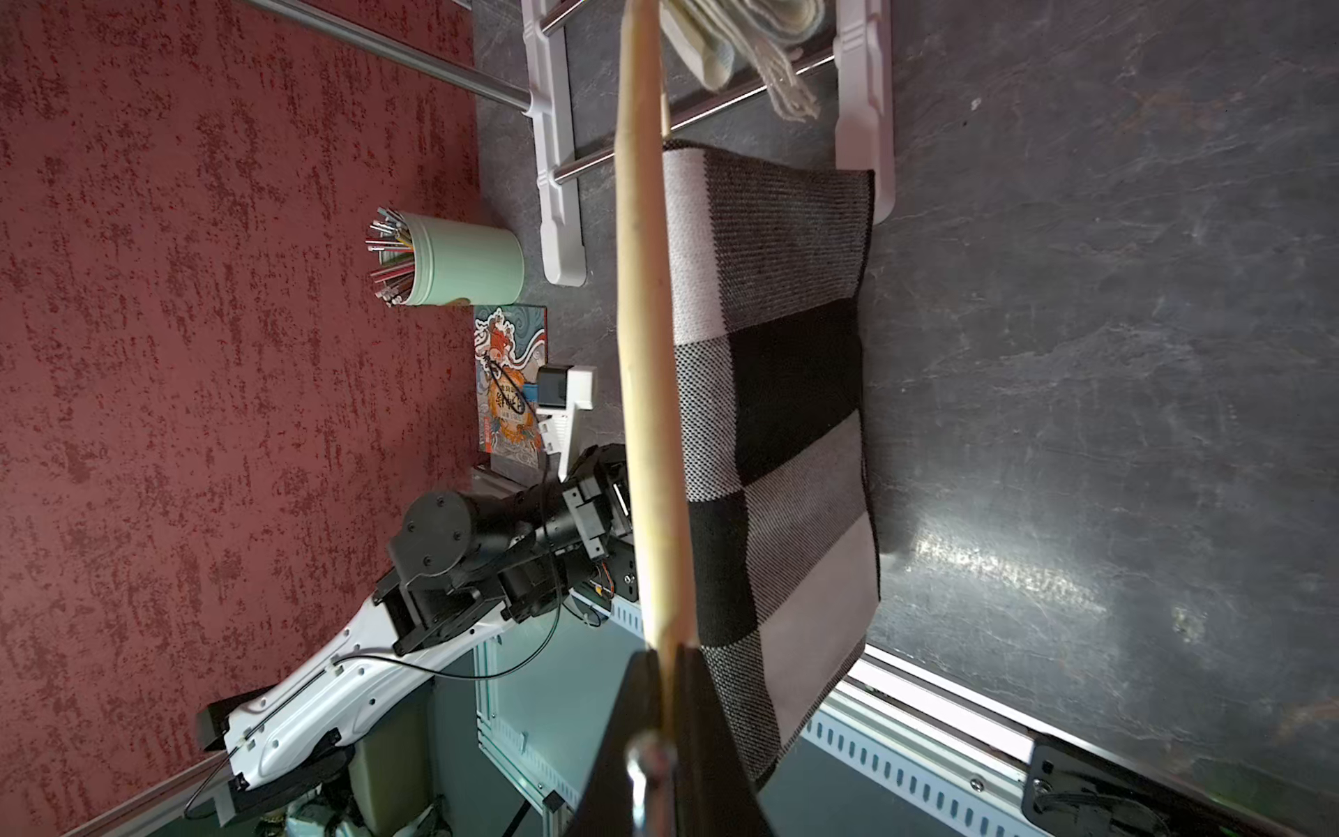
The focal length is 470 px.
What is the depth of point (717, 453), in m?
0.227
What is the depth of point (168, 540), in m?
0.563
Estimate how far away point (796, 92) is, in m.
0.404
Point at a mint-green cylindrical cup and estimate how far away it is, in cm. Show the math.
Position in the image: (467, 257)
Opposite edges: (414, 259), (523, 259)
Apparent size = 523 − 414 = 109 px
Actual size ≈ 14.7 cm
Depth = focal length × actual size ÷ apparent size = 470 × 14.7 ÷ 109 = 63.4 cm
